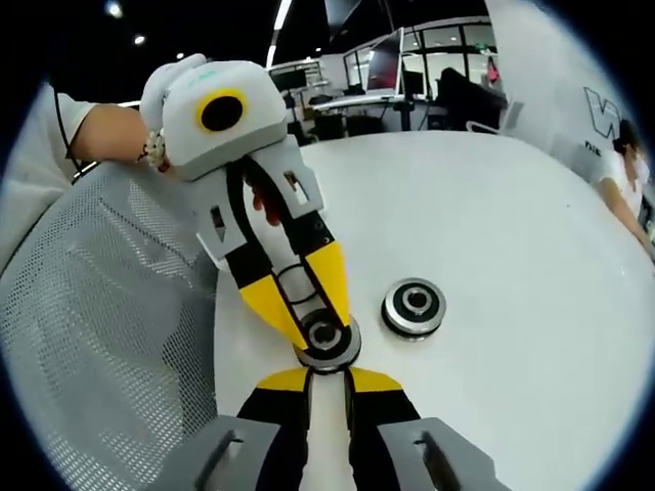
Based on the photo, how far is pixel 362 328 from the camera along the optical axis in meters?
0.144

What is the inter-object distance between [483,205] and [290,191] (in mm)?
257

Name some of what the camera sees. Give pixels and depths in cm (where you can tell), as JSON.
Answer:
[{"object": "rubber ring", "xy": [353, 347]}, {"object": "metal wheel", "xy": [328, 343], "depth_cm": 11.8}]

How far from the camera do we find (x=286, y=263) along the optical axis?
7.92 inches

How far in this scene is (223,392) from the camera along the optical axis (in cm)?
11.8

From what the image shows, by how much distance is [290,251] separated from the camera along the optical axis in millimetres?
213

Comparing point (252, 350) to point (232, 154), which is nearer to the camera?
point (232, 154)

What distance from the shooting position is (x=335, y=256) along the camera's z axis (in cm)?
12.2

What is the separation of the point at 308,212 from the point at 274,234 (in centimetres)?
12.2

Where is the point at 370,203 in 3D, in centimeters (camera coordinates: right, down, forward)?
(5.0, -7.2, 25.7)

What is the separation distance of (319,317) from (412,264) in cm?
9.6

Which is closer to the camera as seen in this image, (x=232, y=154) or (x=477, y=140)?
(x=232, y=154)

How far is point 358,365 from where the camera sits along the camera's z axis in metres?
0.126

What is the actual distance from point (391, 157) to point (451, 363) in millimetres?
381

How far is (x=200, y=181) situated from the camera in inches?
4.36

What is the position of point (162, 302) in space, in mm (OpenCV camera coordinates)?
(-159, 39, 158)

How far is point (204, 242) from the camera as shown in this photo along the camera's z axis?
0.114 m

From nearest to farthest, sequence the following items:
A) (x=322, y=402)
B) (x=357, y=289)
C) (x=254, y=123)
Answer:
(x=254, y=123)
(x=322, y=402)
(x=357, y=289)
